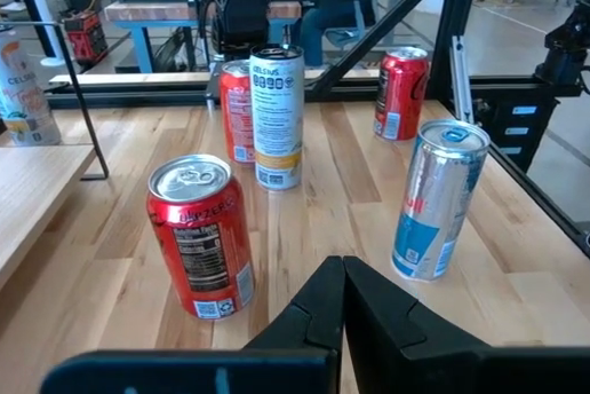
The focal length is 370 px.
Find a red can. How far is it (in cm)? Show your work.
Position in the image: (405, 64)
Opposite edges: (397, 138), (406, 47)
Apparent size = sqrt((406 - 397)**2 + (138 - 47)**2) = 91 px
True size ~ 12.3 cm
Distance from the camera = focal length * true size / apparent size = 370 * 12.3 / 91 = 50.0 cm
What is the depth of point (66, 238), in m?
0.381
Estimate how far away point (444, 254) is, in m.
0.323
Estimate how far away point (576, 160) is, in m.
2.080
